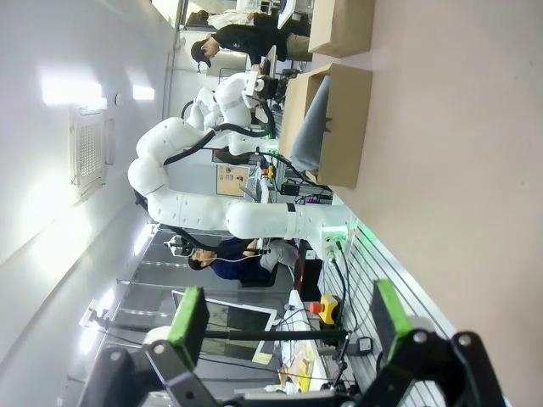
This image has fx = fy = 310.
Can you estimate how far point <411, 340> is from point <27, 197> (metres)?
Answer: 2.498
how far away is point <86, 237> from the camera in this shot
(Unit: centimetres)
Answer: 274.1
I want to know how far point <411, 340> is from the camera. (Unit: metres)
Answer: 0.093
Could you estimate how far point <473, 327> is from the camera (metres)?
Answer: 0.255
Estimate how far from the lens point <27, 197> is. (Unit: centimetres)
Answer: 175.4
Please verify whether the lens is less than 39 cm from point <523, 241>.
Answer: yes
